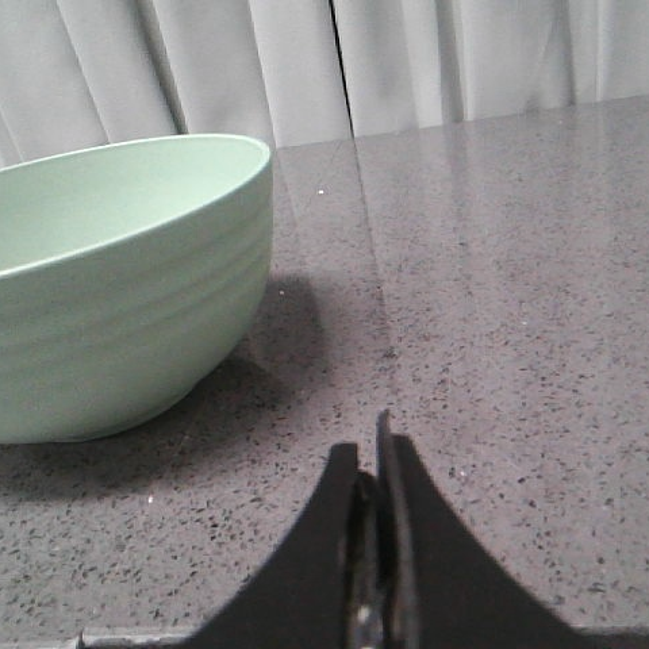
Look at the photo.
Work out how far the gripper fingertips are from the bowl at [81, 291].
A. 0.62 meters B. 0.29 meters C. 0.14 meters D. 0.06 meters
C. 0.14 meters
